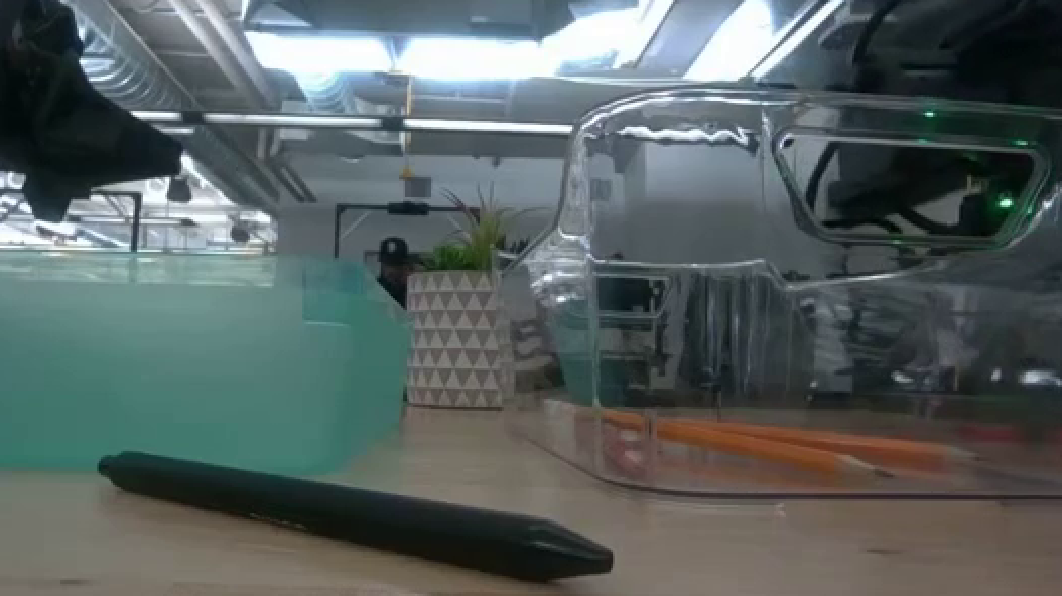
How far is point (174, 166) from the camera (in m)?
0.430
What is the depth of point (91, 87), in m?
0.391
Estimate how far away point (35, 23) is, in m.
0.362
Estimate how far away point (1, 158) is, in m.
0.394
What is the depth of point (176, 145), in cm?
41.6
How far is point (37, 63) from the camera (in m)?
0.369
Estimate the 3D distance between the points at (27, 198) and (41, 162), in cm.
4.0
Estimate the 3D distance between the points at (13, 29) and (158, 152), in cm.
10.1
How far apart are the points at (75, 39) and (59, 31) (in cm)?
2.0
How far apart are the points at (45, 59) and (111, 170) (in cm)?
7.2
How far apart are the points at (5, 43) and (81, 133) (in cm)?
7.1
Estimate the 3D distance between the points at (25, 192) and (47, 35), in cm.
10.2
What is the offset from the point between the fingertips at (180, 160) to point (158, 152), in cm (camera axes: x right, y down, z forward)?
-0.6, -0.1, -1.9
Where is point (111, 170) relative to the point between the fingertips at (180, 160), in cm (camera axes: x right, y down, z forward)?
-4.0, 0.8, -0.8
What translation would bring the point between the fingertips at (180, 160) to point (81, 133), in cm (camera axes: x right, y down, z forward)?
-3.8, -0.6, -4.4
